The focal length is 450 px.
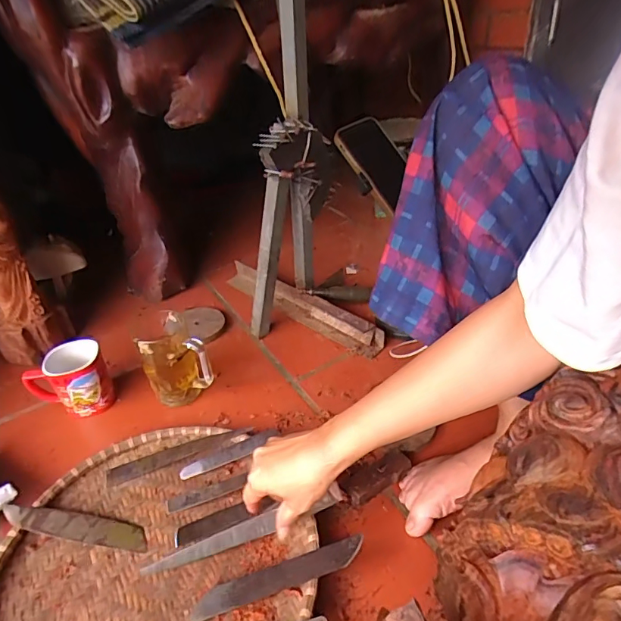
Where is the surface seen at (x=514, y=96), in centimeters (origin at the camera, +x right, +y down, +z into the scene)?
(17.2, -18.0, 38.1)

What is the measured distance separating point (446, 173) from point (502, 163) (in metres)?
0.049

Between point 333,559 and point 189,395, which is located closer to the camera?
point 333,559

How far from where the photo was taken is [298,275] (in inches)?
31.22

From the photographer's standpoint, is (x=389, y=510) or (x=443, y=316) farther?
(x=389, y=510)

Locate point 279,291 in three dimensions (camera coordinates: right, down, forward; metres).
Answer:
(-0.058, -0.034, 0.836)

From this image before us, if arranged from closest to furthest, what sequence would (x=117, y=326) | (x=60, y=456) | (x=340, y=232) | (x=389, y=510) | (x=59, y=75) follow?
(x=389, y=510), (x=60, y=456), (x=59, y=75), (x=117, y=326), (x=340, y=232)

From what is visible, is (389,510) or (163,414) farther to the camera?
(163,414)

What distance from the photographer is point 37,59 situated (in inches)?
27.51

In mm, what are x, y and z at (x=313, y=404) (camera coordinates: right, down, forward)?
(4, 136, 655)

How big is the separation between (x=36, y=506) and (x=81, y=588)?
0.119 meters

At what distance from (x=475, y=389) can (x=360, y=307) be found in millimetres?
424

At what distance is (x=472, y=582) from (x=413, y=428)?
12.8 cm

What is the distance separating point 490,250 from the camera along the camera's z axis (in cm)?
40.7

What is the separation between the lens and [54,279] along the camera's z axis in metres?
0.843

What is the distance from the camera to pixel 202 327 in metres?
0.801

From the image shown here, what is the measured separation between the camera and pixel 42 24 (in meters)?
0.667

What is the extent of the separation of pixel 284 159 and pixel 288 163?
16mm

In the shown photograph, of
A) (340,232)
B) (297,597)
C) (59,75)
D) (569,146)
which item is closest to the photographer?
(569,146)

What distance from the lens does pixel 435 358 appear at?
0.402 m

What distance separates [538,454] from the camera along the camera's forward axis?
0.304m

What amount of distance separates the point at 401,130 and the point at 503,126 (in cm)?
74.9

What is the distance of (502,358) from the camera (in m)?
0.371
